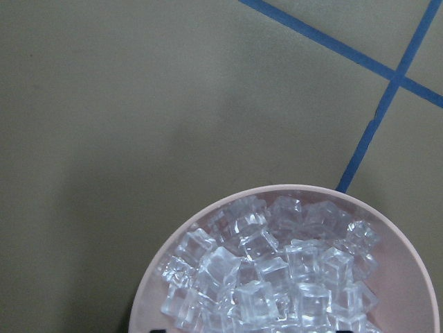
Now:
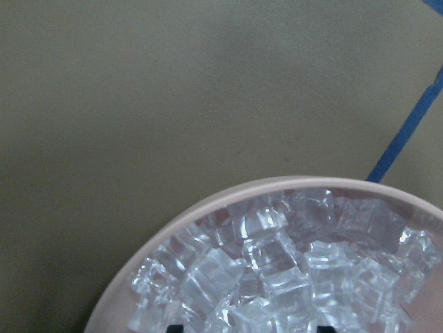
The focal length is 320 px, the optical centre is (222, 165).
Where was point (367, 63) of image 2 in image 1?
[322, 108]
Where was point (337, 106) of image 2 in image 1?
[303, 140]
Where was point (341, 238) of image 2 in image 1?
[309, 233]
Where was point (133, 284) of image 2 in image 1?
[163, 275]
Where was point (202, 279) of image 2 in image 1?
[212, 270]
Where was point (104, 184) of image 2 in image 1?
[136, 210]
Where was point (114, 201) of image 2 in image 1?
[144, 223]
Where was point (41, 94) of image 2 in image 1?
[91, 149]
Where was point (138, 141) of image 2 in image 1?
[160, 177]
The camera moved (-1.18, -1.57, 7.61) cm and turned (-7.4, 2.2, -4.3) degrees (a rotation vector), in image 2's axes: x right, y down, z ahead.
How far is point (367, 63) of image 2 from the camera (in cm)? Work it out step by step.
In image 1: (322, 108)
Lens distortion: small
With the camera's turn undone = (322, 108) rotated by (7.4, -2.2, 4.3) degrees = (317, 73)
Parallax in x = 317 - 367 = -50 px
Pixels from centre = 317 - 222 = 95 px
Depth = (focal length * move right - pixels from centre * move ahead) / parallax = (320 * (-1.18) - 95 * 7.61) / (-50) = (-377.6 - 722.95) / (-50) = -1100.55 / (-50) = 22.0 cm
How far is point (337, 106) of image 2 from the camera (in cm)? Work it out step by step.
In image 1: (303, 140)
Lens distortion: small
With the camera's turn undone = (303, 140) rotated by (7.4, -2.2, 4.3) degrees = (295, 104)
Parallax in x = 295 - 337 = -42 px
Pixels from centre = 295 - 222 = 73 px
Depth = (focal length * move right - pixels from centre * move ahead) / parallax = (320 * (-1.18) - 73 * 7.61) / (-42) = (-377.6 - 555.53) / (-42) = -933.13 / (-42) = 22.2 cm
